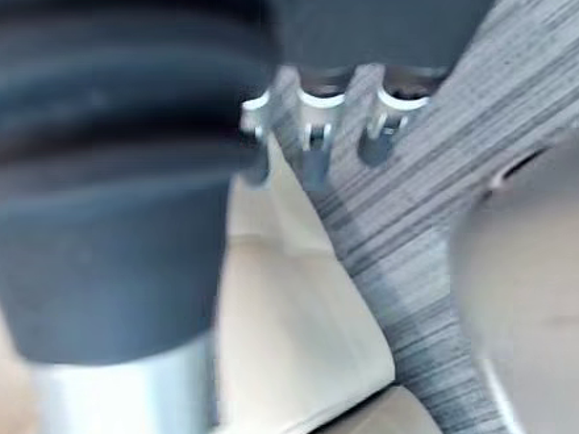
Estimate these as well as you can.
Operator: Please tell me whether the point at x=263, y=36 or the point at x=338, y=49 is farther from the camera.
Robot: the point at x=338, y=49
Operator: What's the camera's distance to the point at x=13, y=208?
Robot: 2 inches
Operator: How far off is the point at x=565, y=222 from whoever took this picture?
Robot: 5 inches
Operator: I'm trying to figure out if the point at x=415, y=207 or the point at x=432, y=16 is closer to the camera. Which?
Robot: the point at x=432, y=16
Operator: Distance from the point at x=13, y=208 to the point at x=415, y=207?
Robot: 24 inches
